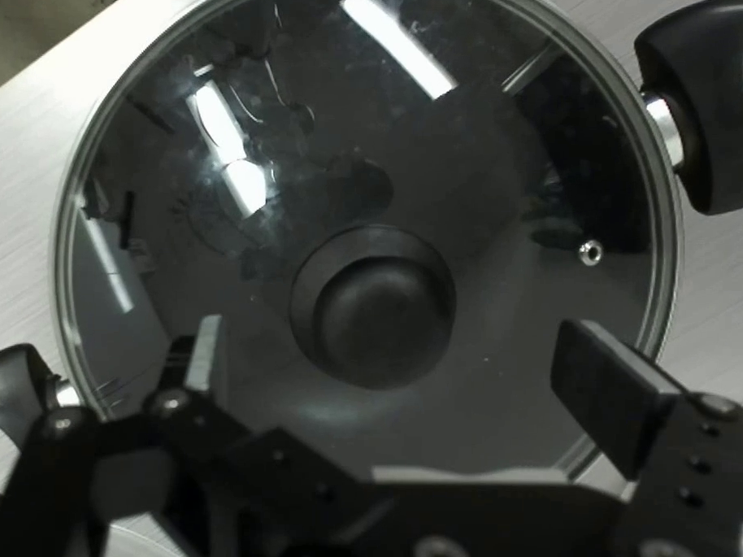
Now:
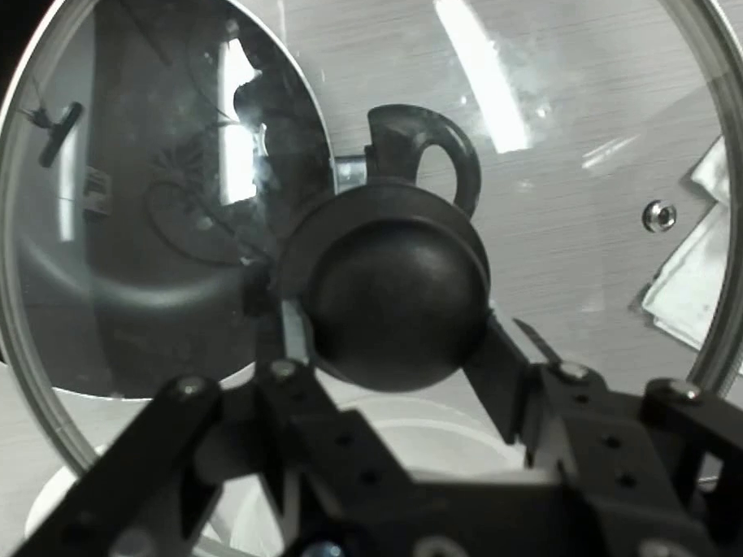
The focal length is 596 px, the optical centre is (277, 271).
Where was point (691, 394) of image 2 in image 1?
on the gripper
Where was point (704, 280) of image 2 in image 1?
out of view
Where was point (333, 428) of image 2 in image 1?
on the gripper
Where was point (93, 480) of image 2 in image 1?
on the gripper
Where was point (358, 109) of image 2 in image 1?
hidden
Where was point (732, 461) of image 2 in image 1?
on the gripper
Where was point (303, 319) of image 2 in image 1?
moved
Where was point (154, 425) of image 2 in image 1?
on the gripper
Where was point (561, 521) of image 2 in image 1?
on the gripper
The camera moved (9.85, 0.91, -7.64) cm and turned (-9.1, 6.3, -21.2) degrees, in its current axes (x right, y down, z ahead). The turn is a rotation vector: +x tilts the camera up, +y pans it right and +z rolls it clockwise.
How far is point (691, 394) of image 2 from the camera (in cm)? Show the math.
Match in image 1: it moves with the camera, so can't triangulate
Depth by eye: about 11.6 cm
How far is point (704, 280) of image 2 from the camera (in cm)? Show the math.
Match in image 1: out of view, so can't triangulate
Depth by eye: about 43.2 cm
